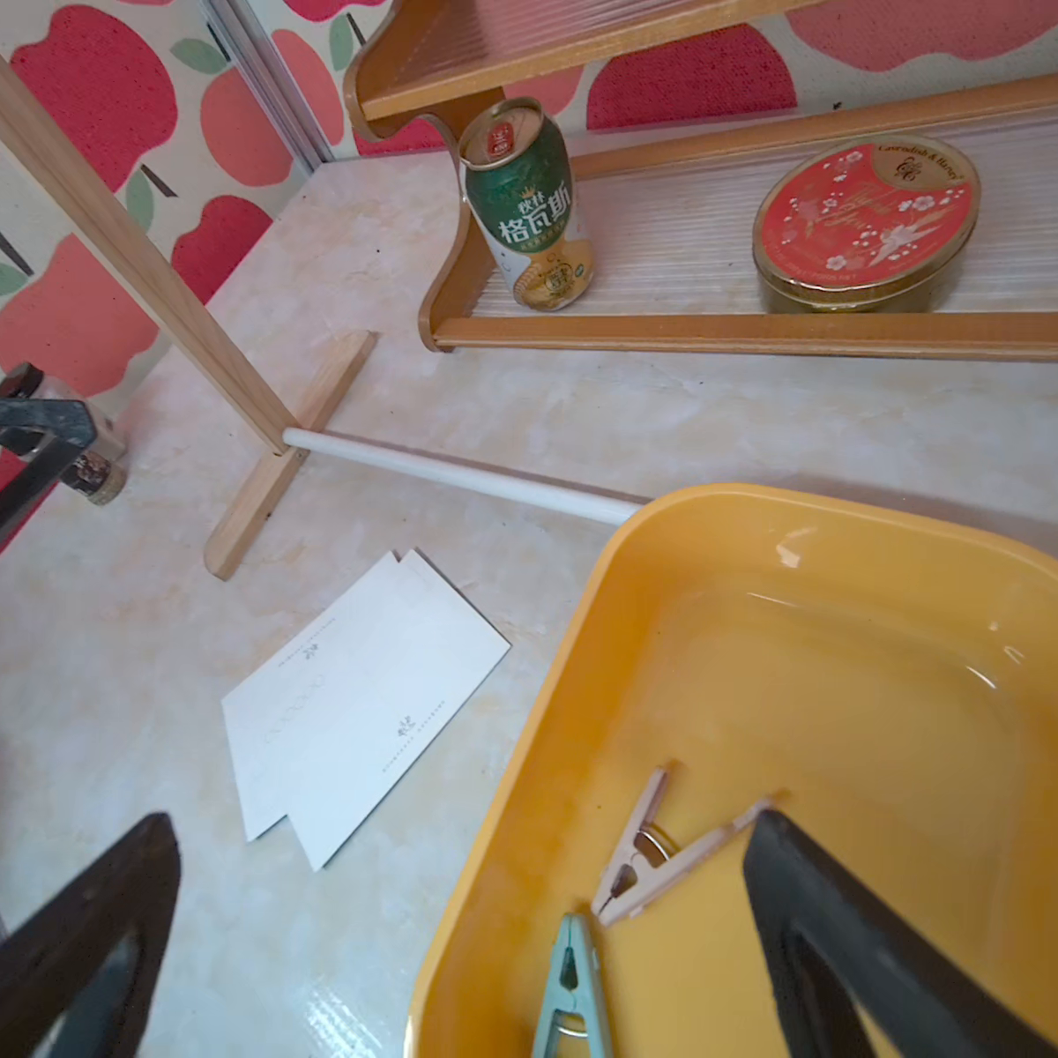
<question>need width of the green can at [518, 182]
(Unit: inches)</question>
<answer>2.4in</answer>
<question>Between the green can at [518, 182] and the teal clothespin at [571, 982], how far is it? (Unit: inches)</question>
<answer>14.4in</answer>
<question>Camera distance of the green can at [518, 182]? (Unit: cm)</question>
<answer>34.7cm</answer>
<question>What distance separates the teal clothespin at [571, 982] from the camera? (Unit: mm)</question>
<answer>224mm</answer>
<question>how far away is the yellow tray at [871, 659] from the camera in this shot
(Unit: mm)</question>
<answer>241mm</answer>
